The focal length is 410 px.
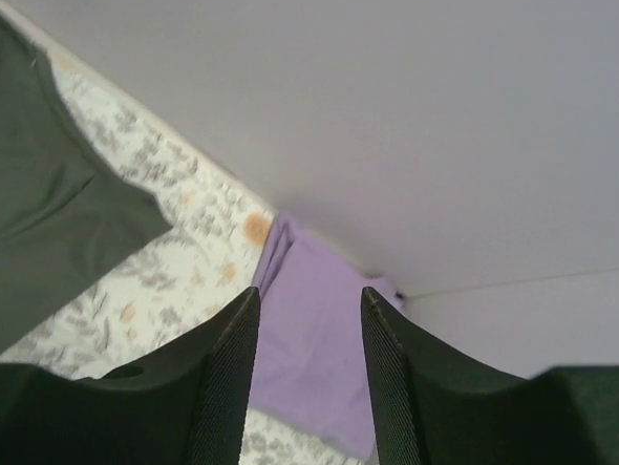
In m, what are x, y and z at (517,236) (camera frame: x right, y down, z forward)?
(0.227, 0.005, 0.445)

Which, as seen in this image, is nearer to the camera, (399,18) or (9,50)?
(399,18)

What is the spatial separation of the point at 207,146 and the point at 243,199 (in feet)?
0.24

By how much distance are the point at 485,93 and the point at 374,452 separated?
45.9 centimetres

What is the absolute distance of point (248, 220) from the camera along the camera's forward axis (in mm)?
492

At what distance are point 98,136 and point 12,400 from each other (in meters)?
0.42

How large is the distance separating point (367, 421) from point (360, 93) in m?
0.38

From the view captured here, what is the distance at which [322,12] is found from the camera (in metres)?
0.30

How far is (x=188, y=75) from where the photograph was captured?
0.39m

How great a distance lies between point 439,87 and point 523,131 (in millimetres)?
78

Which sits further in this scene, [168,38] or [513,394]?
[168,38]

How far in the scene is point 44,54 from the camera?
1.252 ft

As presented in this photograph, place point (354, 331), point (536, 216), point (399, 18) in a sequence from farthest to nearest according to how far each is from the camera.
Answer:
1. point (354, 331)
2. point (536, 216)
3. point (399, 18)

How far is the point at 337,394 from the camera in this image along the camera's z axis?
0.48 meters

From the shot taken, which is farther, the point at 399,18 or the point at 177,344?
the point at 399,18

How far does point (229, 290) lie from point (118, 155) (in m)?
0.18

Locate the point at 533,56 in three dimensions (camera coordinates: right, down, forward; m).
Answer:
(0.151, -0.118, 0.276)

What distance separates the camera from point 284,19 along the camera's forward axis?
310 mm

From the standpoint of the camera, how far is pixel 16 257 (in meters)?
0.33

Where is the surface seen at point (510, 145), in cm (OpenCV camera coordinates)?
(16.9, -7.3, 34.5)

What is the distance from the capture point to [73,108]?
15.42 inches

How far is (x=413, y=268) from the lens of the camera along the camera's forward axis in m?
0.57

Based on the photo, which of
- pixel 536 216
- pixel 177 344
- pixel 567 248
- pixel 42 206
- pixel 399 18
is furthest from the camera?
pixel 567 248
